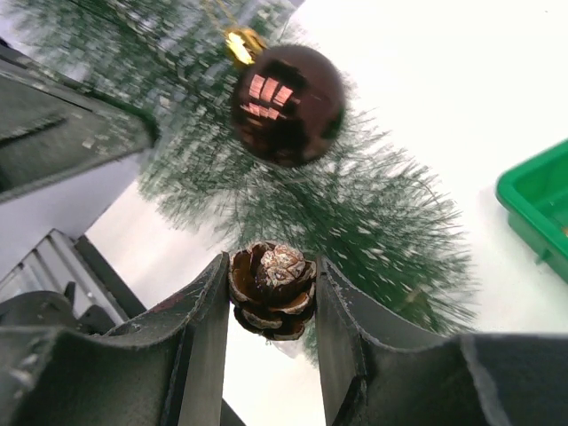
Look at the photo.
Question: How far do you reckon the spot at [358, 30] is from the spot at [35, 245] in cm? Number only.
Answer: 64.2

Question: How much extra distance from the camera does the spot at [420, 169] have compared with the spot at [121, 367] in cm? Number only.
Answer: 32.9

Question: distance from camera to the spot at [35, 245] in cm? Number only.
Answer: 57.5

Question: what is distance of the spot at [358, 30] to the camera
I need it in cm. Number only.
Answer: 56.2

Question: Quick one: depth of the spot at [252, 362] in cm? Number only.
Answer: 34.5

